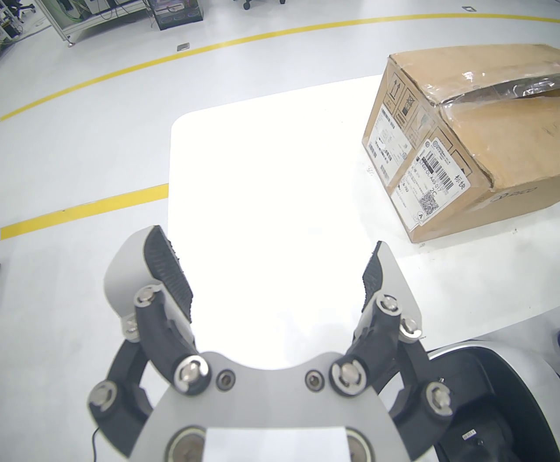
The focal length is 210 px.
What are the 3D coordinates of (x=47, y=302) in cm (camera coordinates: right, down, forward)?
(-118.0, 36.4, 100.8)

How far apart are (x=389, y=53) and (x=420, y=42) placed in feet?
1.134

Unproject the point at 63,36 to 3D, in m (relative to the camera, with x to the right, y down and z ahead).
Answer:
(-2.469, -2.334, 2.100)

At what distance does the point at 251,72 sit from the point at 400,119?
1701 mm

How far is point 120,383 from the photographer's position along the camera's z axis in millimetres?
70

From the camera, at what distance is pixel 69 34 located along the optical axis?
2237mm

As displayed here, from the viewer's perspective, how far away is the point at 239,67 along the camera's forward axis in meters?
1.625

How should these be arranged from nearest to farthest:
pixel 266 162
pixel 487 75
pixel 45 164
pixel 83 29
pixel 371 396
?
pixel 371 396 → pixel 487 75 → pixel 266 162 → pixel 45 164 → pixel 83 29

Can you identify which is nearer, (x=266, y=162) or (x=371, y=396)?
(x=371, y=396)

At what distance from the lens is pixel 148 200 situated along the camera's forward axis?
1.203 metres

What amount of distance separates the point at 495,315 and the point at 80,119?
8.202ft

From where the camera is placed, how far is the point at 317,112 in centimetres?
47.3

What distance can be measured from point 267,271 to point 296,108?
39.0 cm

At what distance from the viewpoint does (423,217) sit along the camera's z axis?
30.4cm

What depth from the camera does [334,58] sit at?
1.569m

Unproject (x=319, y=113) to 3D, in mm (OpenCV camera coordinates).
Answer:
(109, -276, 472)

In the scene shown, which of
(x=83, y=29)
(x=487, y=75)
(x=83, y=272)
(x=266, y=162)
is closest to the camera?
(x=487, y=75)

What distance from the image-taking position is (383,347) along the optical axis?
70 millimetres

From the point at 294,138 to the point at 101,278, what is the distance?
3.868 ft

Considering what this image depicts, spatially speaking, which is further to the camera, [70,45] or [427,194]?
[70,45]

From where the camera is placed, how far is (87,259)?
1.084m

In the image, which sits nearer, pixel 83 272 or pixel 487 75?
pixel 487 75

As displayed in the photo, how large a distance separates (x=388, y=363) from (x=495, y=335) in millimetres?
409
